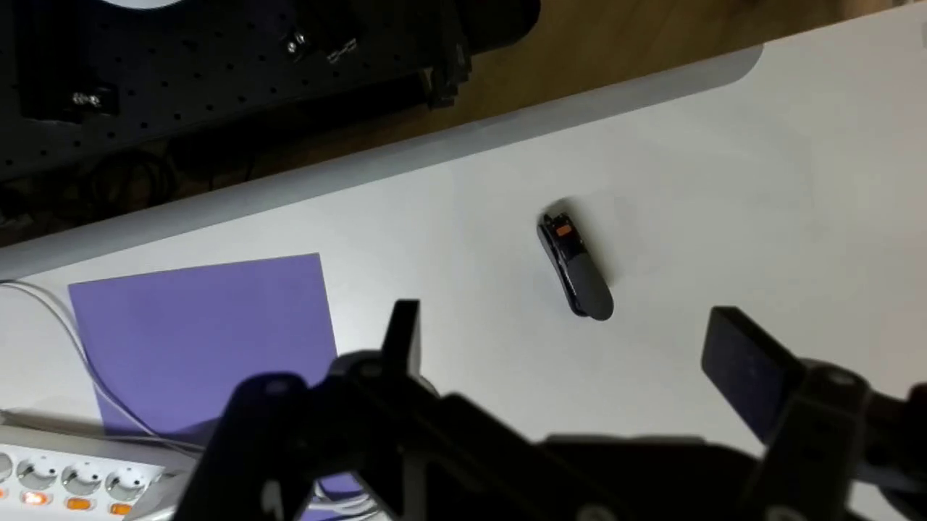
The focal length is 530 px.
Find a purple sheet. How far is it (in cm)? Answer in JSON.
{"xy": [210, 325], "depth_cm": 58.3}
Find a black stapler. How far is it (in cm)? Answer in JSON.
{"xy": [576, 268], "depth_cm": 58.1}
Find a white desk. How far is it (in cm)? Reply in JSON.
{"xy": [723, 181], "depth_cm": 64.0}
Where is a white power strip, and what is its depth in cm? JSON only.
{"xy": [56, 469], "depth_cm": 56.2}
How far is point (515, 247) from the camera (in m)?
0.616
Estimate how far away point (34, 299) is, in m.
0.554
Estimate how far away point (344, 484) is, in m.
0.633
